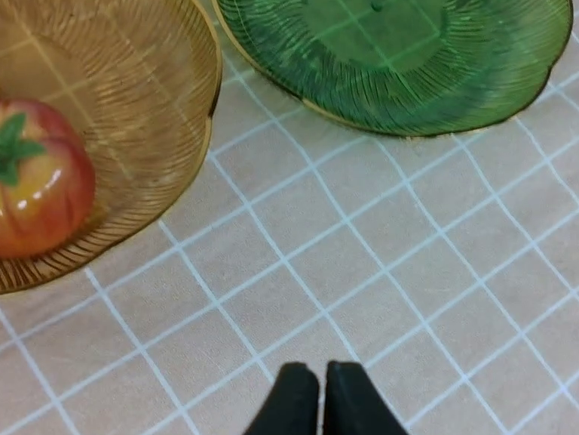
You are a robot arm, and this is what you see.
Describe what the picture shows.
Two translucent plates, one amber holding a red tomato and one green and empty, sit on a pale surface with a grid of white lines, with dark gripper tips at the bottom edge.
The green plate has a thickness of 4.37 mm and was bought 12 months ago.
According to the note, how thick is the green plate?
4.37 mm
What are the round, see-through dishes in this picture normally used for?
Serving or holding food
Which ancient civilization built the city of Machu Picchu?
Machu Picchu was built by the Inca.
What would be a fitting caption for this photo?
A shiny red tomato rests on an amber plate beside an empty green plate on a checked surface.
Give the depth of the surface at (56, 313) relative to the camera.
0.362 m
